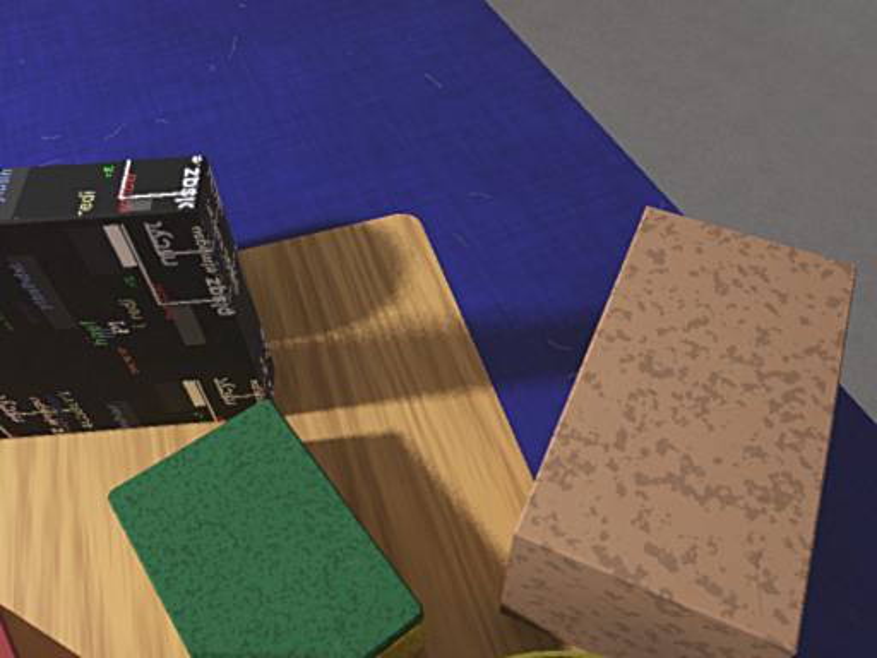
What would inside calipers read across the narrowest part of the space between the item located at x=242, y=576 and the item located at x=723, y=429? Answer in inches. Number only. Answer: 1.0
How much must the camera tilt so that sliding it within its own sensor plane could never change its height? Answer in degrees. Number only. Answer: 37
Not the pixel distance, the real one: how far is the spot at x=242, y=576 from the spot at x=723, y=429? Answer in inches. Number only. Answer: 5.7
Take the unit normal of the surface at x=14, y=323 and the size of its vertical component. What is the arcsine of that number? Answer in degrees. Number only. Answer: 0
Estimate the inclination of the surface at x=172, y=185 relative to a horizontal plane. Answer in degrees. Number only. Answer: 0
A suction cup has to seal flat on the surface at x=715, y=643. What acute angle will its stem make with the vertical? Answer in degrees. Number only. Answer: 90
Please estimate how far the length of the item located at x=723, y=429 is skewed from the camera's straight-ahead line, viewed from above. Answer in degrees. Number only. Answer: 25
